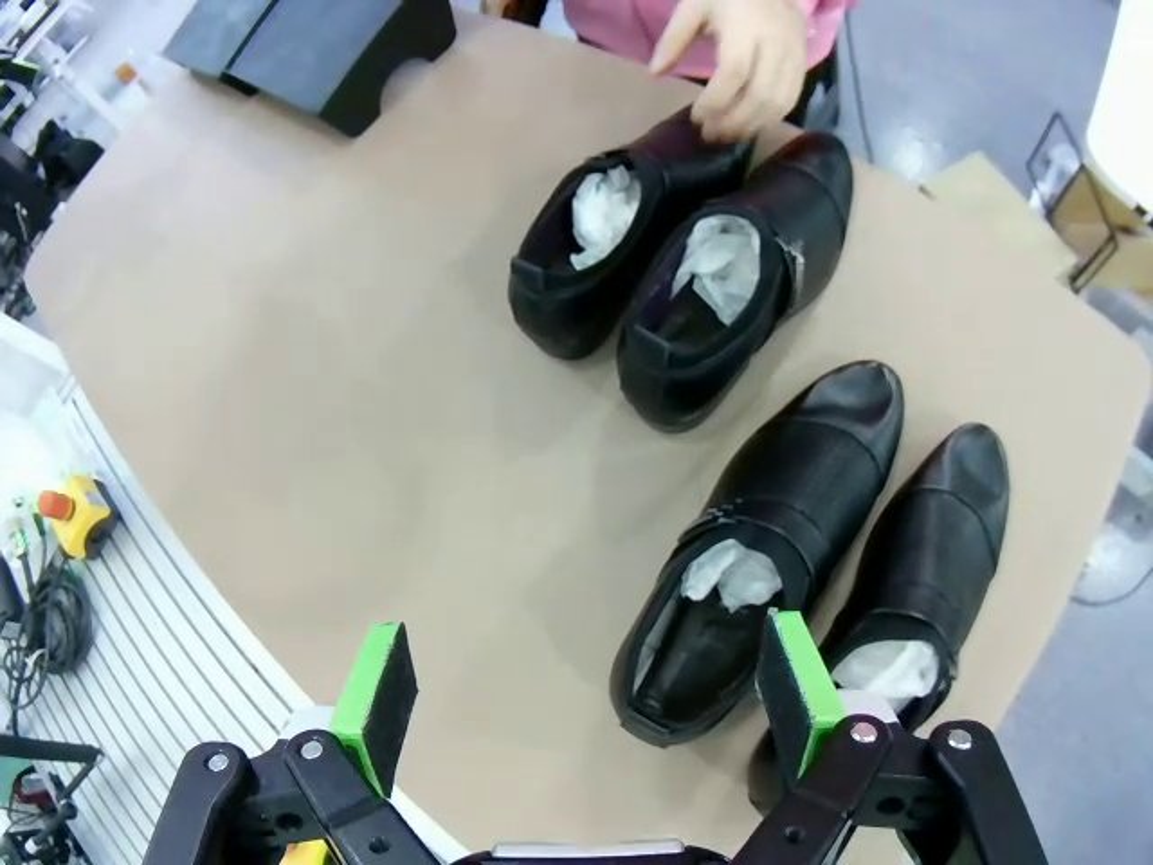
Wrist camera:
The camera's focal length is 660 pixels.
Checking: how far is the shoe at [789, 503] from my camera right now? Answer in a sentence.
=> It's roughly 33.4 cm from the lens.
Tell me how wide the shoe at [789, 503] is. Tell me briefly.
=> 7.4 cm, roughly.
